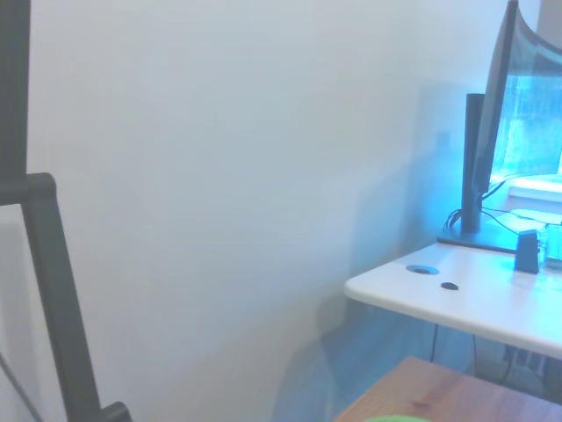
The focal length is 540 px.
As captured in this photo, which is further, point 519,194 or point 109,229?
point 519,194

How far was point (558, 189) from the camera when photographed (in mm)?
2081

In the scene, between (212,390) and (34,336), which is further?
(212,390)

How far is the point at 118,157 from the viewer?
2.108 feet

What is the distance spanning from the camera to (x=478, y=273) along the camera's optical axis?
1.128m

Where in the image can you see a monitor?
(527, 114)

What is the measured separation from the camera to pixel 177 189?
72.7 cm

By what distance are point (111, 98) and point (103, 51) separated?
51 mm

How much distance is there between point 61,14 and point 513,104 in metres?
0.893

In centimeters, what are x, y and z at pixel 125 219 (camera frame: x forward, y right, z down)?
(66.5, -18.9, 0.7)

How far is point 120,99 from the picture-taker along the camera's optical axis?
631 millimetres

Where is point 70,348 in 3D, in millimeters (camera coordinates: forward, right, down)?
(472, -181, 117)

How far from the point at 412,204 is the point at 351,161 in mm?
353

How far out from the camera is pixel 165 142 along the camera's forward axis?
0.696 metres

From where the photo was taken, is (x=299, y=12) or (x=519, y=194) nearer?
(x=299, y=12)

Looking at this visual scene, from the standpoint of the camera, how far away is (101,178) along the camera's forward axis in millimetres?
628

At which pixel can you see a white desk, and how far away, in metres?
(457, 303), 0.938 metres

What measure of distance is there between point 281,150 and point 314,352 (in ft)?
1.467

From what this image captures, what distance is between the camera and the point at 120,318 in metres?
0.686
